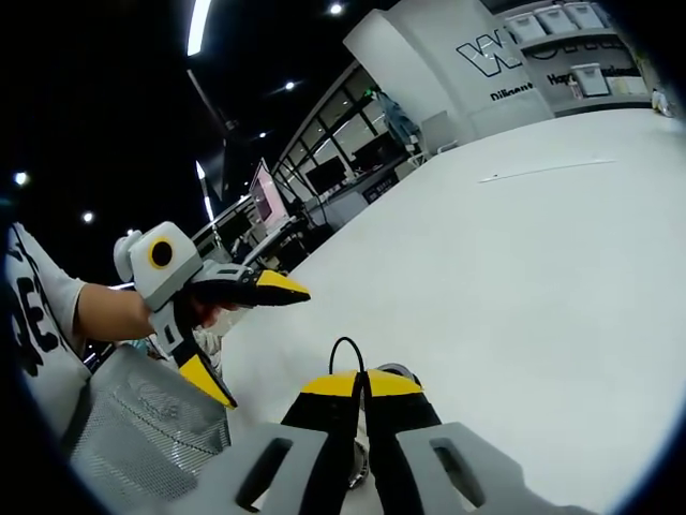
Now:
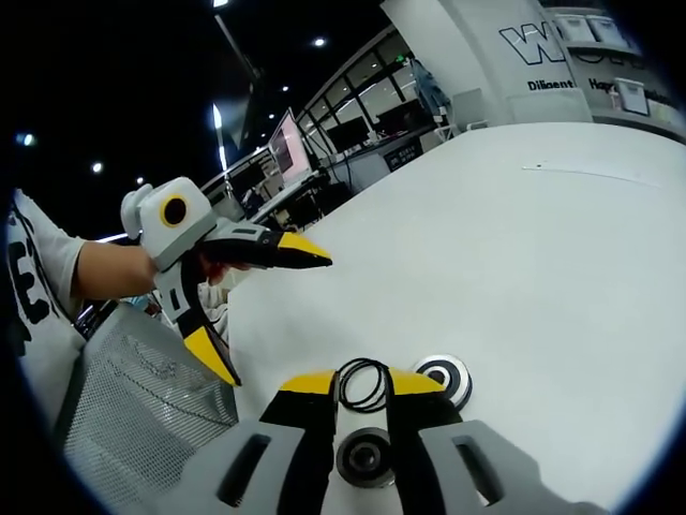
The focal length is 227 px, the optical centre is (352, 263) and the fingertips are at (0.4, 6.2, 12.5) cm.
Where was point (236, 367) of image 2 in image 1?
[231, 390]
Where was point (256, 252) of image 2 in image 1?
[238, 291]
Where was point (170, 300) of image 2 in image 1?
[165, 336]
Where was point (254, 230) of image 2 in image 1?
[236, 270]
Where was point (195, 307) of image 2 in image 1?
[189, 340]
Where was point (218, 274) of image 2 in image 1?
[210, 315]
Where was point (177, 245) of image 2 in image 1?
[167, 286]
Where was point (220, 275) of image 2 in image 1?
[212, 316]
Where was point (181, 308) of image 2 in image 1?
[176, 341]
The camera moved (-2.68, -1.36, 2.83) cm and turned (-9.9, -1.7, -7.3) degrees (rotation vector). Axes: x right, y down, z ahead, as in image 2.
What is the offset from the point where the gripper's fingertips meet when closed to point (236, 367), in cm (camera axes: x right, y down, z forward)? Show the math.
Match in image 1: (231, 390)
Lens distortion: too large to triangulate
Estimated depth: about 25.6 cm
Right of the camera: about -15.8 cm
Down from the camera: about 14.1 cm
From the fingertips = (right, down, depth) - fingertips = (-15.8, 14.1, 25.6) - (0.4, 6.2, 12.5) = (-16.2, 7.9, 13.1) cm
Between the fingers? no
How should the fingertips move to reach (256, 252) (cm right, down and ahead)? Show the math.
Match in image 1: (238, 291)
Lens distortion: too large to triangulate
Estimated depth: about 19.2 cm
Right of the camera: about -8.7 cm
Down from the camera: about -1.0 cm
From the fingertips = (right, down, depth) - fingertips = (-8.7, -1.0, 19.2) - (0.4, 6.2, 12.5) = (-9.1, -7.2, 6.7) cm
Between the fingers? no
